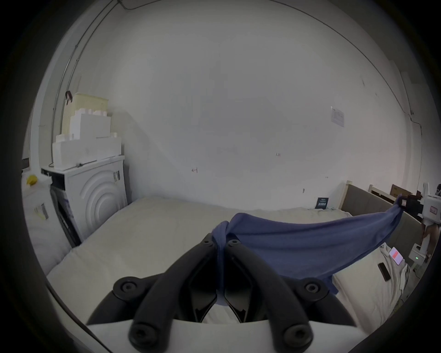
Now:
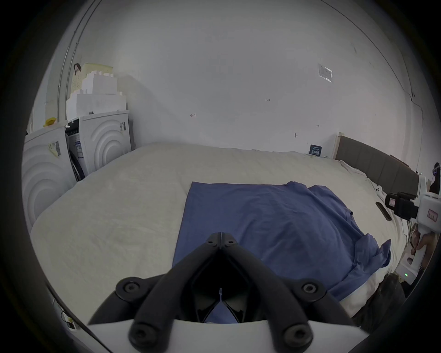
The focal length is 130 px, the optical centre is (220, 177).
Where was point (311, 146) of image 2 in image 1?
[318, 199]
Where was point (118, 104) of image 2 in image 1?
[111, 149]
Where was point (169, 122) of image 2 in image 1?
[168, 175]
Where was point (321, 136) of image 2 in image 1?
[329, 187]
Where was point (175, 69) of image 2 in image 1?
[176, 112]
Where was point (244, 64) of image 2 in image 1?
[254, 112]
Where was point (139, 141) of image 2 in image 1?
[135, 191]
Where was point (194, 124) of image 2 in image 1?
[195, 181]
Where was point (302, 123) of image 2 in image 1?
[311, 176]
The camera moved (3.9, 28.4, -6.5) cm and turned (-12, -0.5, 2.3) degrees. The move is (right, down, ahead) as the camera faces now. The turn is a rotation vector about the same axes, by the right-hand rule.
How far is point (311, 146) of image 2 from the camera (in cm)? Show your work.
In image 1: (318, 199)
Lens distortion: too large to triangulate
Depth by eye ≈ 115.1 cm
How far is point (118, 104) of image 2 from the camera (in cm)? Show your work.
In image 1: (111, 149)
Lens distortion: too large to triangulate
Depth by eye ≈ 76.8 cm
